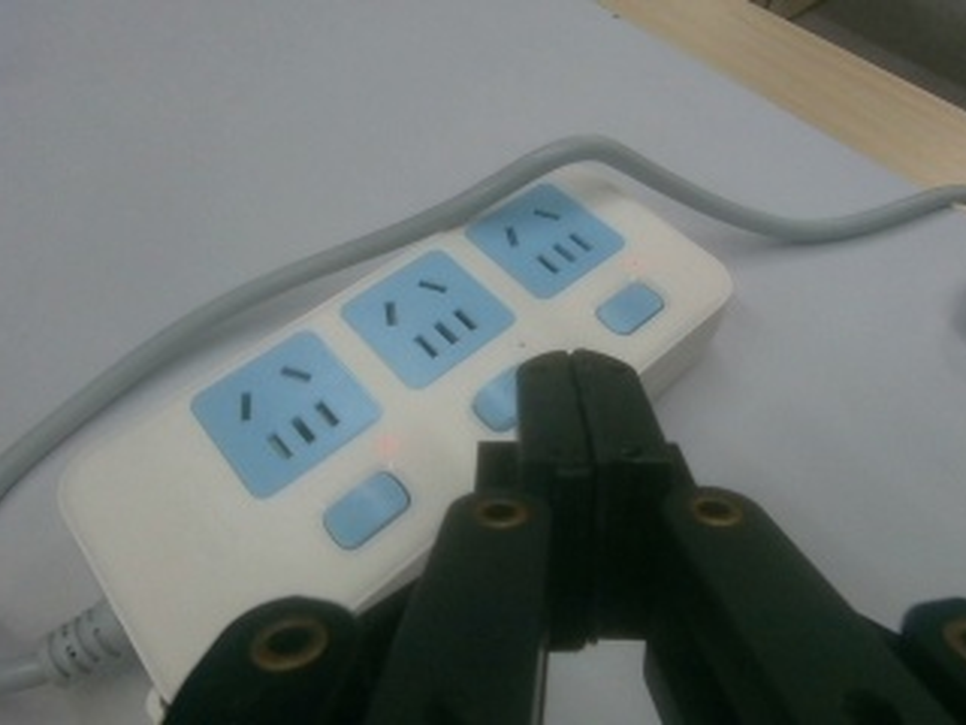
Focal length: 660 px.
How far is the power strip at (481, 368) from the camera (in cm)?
15.9
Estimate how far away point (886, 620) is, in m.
0.16
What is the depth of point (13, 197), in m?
0.23
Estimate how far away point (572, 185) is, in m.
0.20
